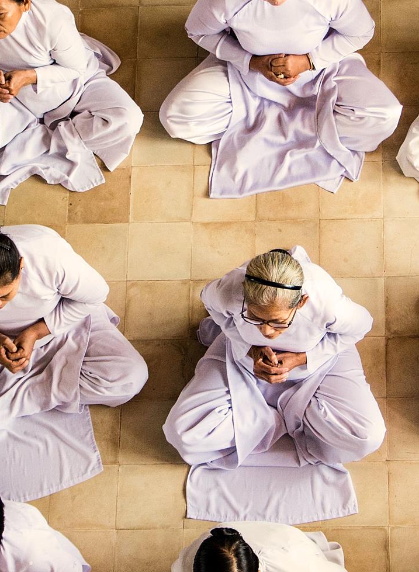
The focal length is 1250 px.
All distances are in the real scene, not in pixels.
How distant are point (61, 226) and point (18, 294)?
58cm

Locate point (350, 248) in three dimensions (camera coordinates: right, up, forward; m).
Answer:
(0.46, 0.12, 4.08)

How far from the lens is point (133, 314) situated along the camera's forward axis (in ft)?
13.4

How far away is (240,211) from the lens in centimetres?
416

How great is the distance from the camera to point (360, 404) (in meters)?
3.69

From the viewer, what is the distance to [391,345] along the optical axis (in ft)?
13.0

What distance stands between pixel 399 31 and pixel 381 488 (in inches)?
62.1

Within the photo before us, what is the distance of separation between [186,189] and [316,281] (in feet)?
2.69

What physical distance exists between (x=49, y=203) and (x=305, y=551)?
1.50 m

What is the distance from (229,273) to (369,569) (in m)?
0.99

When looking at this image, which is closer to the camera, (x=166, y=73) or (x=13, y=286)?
(x=13, y=286)

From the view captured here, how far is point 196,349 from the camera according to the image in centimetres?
404

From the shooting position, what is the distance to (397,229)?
407 centimetres

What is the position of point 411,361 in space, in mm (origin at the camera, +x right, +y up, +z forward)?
(637, -238, 3949)

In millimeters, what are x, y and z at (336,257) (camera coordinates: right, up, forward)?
(413, 93, 4067)

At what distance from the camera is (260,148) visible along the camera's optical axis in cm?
417

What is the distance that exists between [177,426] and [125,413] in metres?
0.31

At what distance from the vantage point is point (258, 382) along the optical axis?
3791 mm

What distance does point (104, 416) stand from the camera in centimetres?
402
